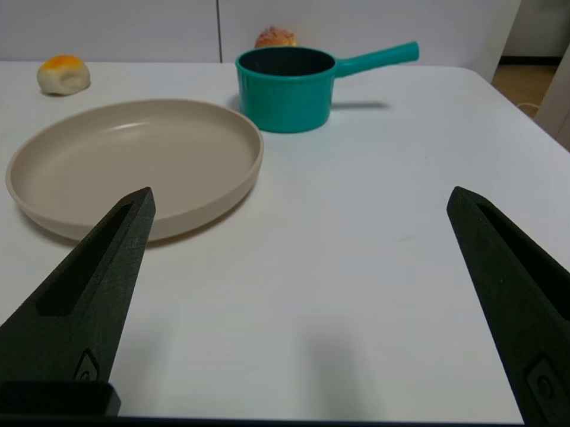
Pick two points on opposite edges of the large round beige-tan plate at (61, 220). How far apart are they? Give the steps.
Physical span ≈ 20.1 cm
Opposite edges: (6, 170), (259, 170)
Apparent span = 259 - 6 = 253 px
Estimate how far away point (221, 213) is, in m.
0.293
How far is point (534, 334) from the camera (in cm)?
8.1
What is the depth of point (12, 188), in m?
0.287
